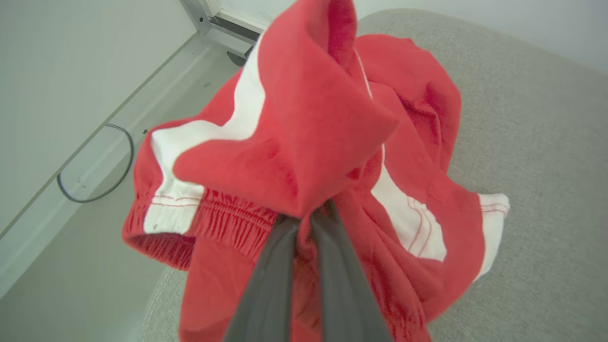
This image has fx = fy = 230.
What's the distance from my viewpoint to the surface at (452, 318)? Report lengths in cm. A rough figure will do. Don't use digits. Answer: Fifteen centimetres.
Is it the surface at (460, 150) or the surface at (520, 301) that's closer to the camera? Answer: The surface at (520, 301).
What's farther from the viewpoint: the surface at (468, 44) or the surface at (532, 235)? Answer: The surface at (468, 44).
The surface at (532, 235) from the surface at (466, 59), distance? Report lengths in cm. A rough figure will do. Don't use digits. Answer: Seventeen centimetres.
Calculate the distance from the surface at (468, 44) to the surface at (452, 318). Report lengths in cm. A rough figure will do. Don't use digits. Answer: Twenty-six centimetres.
